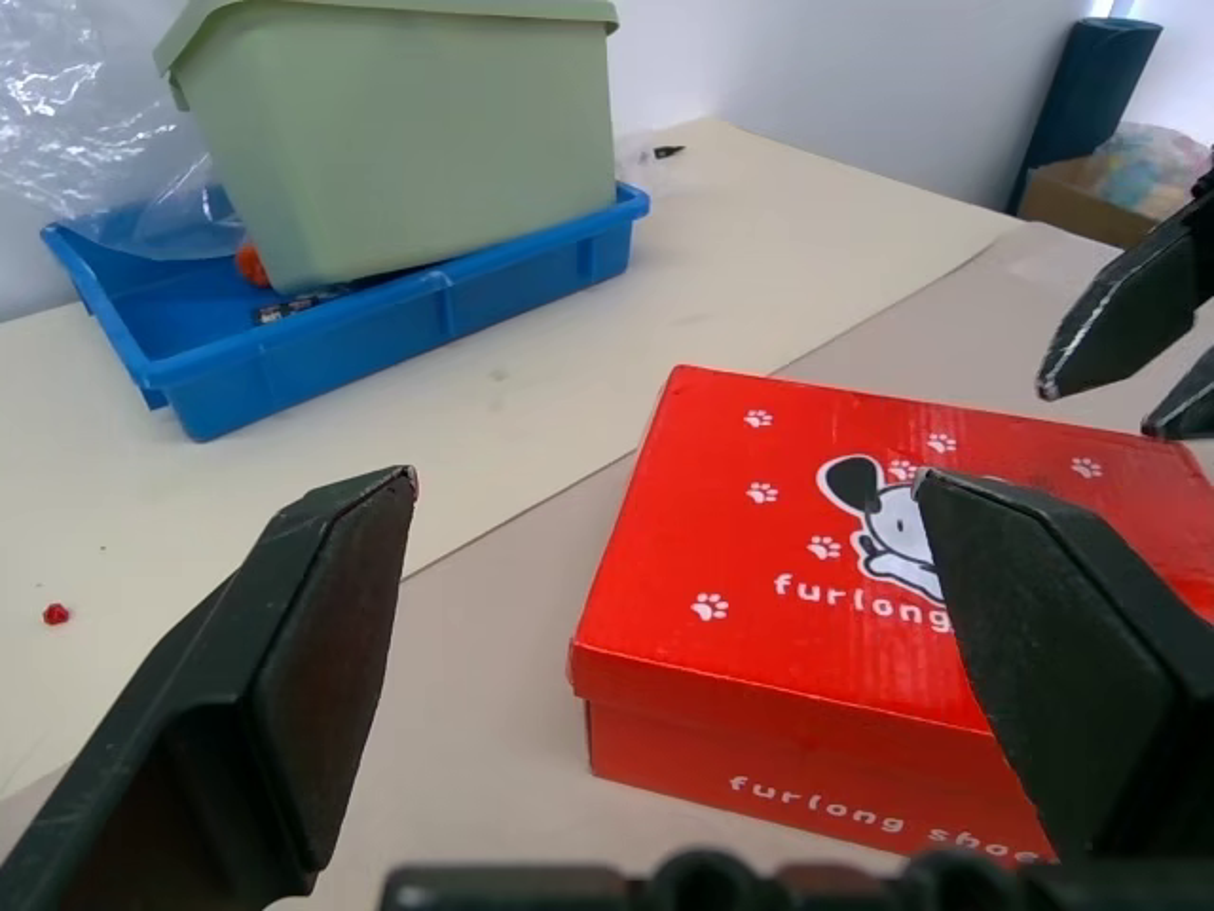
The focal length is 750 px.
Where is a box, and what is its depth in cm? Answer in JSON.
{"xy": [795, 570], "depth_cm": 23.7}
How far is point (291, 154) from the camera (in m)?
0.39
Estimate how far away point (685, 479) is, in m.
0.27
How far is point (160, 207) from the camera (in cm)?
48.5
